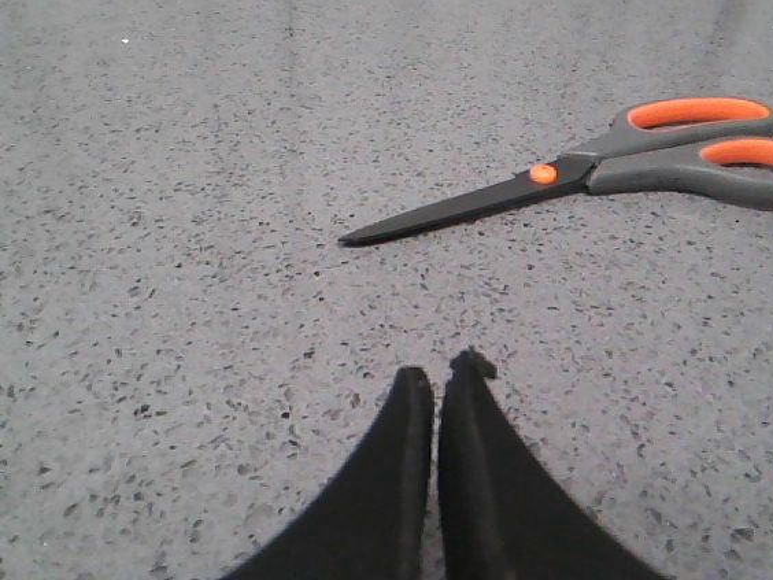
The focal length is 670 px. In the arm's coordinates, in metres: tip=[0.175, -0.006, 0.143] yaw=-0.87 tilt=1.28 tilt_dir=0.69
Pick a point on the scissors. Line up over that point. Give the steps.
Scissors: at (680, 144)
Spot straight below the gripper: (423, 539)
Error right in the image ≈ 0.103 m
Error up in the image ≈ 0.171 m
Image right, in the arm's axes = (cos(yaw), sin(yaw)) = (cos(-0.87), sin(-0.87)) = (0.645, -0.764)
Image up, in the arm's axes = (-sin(yaw), cos(yaw)) = (0.764, 0.645)
Move = error right × image right + error up × image up = 0.103 × (0.645, -0.764) + 0.171 × (0.764, 0.645) = (0.197, 0.032) m
Target = tip + move = (0.175, -0.006) + (0.197, 0.032) = (0.372, 0.026) m
Distance to move = √(0.197² + 0.032²) = 0.200 m
Lined up already (within 0.02 m)? 0.200 ≥ 0.02, so no
